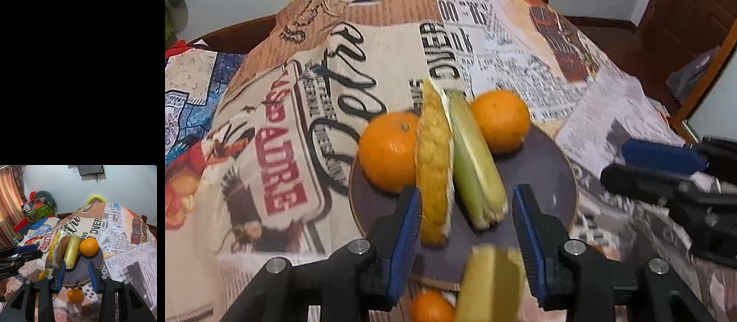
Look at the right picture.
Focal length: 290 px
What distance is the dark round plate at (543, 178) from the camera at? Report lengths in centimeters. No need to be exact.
25 cm
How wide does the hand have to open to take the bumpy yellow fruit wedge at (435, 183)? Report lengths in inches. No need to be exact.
1 in
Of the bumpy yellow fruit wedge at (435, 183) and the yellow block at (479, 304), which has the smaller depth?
the yellow block
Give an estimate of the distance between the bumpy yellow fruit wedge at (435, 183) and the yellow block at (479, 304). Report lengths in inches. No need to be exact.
3 in
